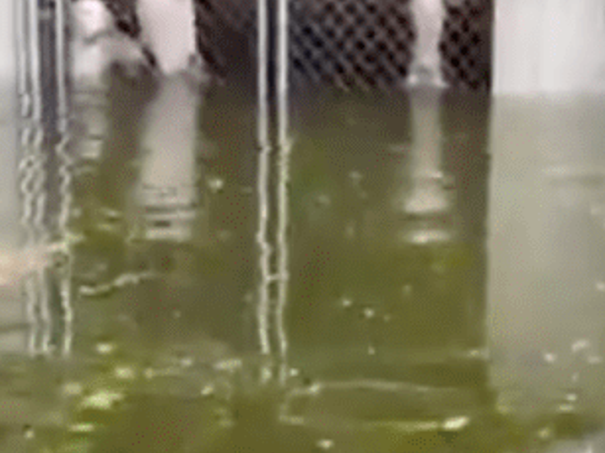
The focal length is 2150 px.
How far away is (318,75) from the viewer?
990 centimetres

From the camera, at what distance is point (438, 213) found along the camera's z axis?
283 inches

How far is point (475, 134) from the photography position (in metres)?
8.55

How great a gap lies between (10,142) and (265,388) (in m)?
3.05

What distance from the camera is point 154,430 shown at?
5.04m

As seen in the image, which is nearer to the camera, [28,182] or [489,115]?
[28,182]

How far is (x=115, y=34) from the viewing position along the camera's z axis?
9676mm

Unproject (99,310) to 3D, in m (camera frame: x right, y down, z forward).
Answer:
(-0.55, 0.23, 5.99)

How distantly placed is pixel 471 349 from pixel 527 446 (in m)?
0.76

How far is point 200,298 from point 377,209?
1240 mm

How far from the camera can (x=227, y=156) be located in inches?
316

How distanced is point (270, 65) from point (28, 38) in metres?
1.06

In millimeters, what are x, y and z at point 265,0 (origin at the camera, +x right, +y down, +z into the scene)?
(-162, -991, 9531)

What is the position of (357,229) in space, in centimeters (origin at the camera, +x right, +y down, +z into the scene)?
(18, 1, 694)

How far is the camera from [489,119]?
350 inches

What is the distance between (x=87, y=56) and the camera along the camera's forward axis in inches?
377

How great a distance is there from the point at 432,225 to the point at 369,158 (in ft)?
3.45

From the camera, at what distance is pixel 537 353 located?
5670 millimetres

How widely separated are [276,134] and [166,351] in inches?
115

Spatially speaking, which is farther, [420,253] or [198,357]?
[420,253]

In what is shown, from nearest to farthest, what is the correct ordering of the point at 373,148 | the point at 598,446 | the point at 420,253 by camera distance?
1. the point at 598,446
2. the point at 420,253
3. the point at 373,148

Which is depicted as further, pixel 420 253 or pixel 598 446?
pixel 420 253

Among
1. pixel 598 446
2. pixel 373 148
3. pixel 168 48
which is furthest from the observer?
pixel 168 48
